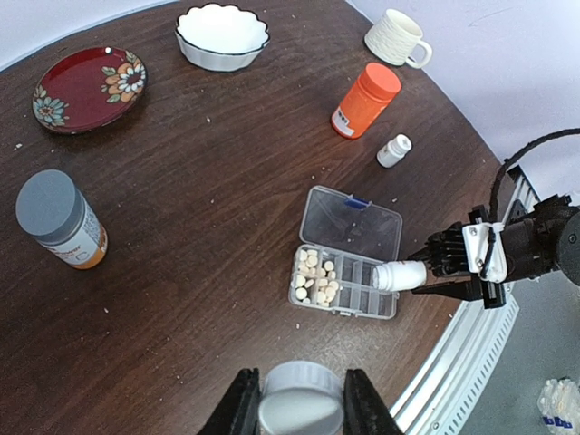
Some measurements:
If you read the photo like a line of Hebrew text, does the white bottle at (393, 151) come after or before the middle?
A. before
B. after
A
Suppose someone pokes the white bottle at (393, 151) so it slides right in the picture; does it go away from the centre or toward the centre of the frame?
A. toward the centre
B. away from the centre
B
